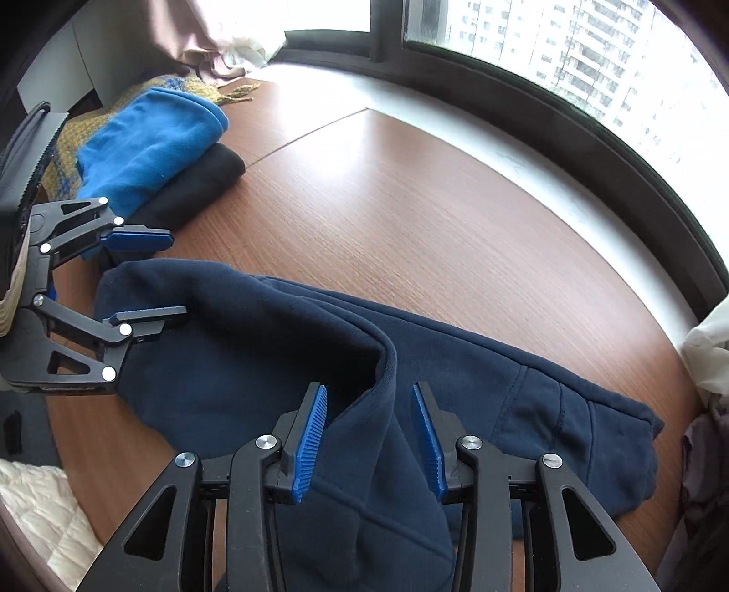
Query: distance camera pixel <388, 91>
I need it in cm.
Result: 37.6 cm
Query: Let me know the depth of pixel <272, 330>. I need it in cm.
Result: 15.5 cm
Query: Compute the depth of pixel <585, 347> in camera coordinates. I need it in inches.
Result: 7.7 in
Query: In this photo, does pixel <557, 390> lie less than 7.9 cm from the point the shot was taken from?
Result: No
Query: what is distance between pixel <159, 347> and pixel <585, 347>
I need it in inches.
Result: 13.4 in
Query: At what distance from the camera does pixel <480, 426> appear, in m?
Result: 0.163 m
